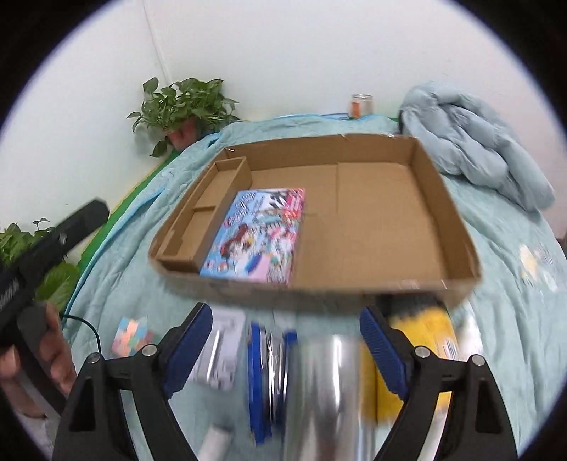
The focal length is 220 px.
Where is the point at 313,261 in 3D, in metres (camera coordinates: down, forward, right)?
(0.023, 0.307, 0.039)

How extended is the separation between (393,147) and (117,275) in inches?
26.99

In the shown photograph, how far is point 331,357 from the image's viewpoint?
6.26 inches

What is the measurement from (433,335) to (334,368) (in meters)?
0.084

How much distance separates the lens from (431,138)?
0.383 m

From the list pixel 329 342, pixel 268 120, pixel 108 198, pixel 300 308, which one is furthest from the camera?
pixel 268 120

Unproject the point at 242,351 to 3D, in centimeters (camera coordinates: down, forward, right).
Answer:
(13.3, 24.5, -5.4)

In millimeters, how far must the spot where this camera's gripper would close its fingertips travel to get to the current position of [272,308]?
151

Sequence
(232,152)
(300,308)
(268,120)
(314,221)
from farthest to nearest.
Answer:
(268,120) → (232,152) → (314,221) → (300,308)

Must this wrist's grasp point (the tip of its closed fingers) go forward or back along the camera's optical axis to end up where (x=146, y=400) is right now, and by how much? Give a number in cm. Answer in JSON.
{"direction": "back", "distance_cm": 8.8}

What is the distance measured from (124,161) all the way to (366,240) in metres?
0.949

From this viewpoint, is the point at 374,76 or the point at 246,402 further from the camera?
the point at 374,76

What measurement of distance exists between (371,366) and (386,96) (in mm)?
990

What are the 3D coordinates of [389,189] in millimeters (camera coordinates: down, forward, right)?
(-107, 376, 200)

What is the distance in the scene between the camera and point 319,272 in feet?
0.961

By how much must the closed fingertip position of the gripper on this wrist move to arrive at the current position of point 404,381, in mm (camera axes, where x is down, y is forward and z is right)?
(10, -73, 40)

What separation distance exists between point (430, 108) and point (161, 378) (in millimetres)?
647

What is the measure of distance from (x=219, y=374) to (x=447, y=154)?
0.600m

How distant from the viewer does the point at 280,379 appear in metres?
0.192

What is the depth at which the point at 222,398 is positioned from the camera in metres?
0.205

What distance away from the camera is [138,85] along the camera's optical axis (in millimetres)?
603

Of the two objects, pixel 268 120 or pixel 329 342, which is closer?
pixel 329 342

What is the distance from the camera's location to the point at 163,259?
277mm

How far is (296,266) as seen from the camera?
1.002 feet

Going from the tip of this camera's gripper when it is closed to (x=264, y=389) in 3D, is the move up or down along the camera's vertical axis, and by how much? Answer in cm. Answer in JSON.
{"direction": "down", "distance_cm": 10.9}

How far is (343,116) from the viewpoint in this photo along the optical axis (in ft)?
2.562

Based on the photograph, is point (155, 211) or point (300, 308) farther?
point (155, 211)
